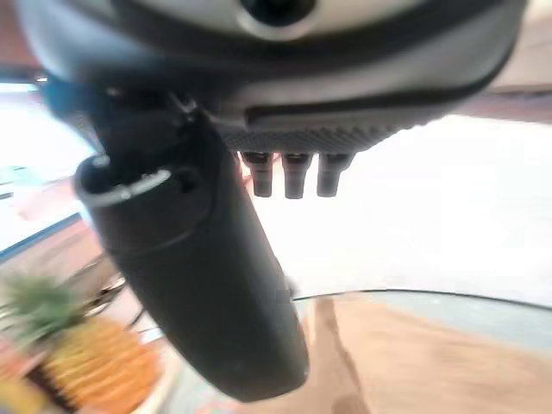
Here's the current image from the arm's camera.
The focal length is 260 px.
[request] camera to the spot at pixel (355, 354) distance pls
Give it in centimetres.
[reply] The camera is 22.5 cm from the spot at pixel (355, 354).
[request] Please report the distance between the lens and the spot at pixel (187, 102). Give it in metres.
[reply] 0.054 m from the camera.
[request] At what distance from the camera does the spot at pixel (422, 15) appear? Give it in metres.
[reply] The depth is 0.040 m.
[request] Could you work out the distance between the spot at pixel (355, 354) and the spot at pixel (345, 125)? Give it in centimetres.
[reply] Approximately 22.1 cm.
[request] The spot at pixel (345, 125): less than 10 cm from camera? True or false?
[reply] true
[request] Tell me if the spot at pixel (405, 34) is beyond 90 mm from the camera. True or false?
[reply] false
